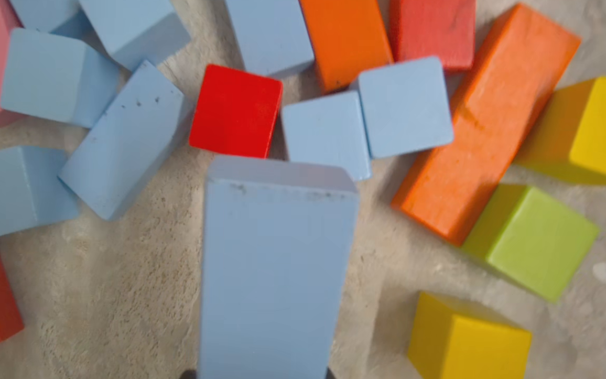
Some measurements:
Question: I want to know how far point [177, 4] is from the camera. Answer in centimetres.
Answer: about 14.7 cm

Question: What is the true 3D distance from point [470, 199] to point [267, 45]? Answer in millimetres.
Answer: about 98 mm

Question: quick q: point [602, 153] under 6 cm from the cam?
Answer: nope

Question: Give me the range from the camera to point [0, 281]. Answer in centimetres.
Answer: about 14.2 cm

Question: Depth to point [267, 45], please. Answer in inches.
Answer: about 5.4 in

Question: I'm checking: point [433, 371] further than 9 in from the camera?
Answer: nope

